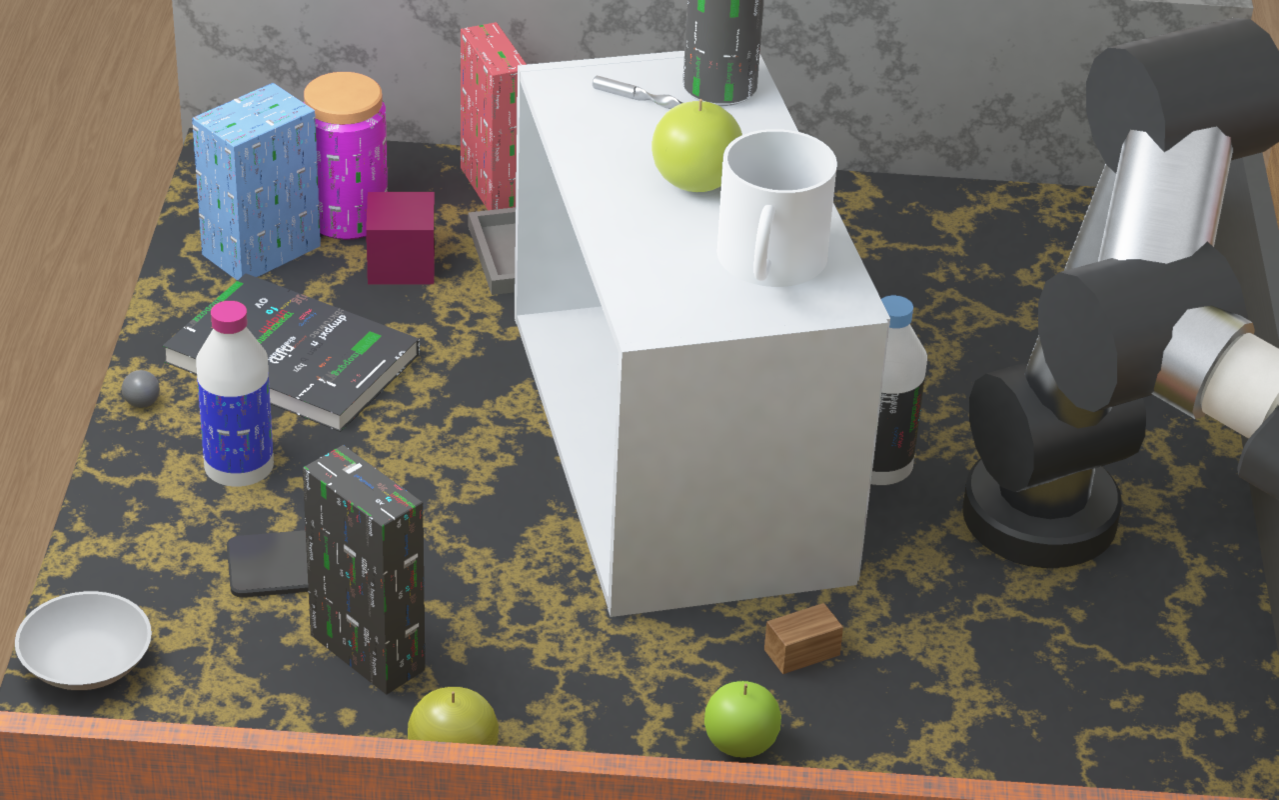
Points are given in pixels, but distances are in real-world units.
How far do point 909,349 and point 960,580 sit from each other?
0.204 metres

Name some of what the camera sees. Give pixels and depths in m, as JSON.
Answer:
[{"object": "book", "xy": [307, 351], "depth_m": 2.568}, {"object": "block", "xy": [400, 238], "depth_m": 2.654}]

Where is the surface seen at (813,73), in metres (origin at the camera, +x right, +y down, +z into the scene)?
(0.176, -0.330, 2.816)

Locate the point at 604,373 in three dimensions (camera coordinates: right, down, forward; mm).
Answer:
(-33, -24, 2575)

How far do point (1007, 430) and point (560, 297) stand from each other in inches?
19.58

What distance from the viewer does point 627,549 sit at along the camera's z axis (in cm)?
229.1

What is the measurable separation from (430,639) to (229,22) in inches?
31.96

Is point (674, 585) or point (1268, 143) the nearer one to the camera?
point (1268, 143)

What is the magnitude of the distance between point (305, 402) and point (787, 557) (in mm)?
479

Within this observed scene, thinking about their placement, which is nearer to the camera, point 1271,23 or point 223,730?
point 223,730

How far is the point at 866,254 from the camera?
9.043 feet

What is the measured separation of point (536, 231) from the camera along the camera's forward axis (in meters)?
2.583

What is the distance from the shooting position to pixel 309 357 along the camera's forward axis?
2561 millimetres

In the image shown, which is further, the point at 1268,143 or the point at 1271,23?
the point at 1271,23

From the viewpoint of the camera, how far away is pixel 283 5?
2.803m

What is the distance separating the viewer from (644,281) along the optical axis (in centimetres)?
223.3

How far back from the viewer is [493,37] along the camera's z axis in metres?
2.731

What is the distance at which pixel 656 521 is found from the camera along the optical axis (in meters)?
2.279
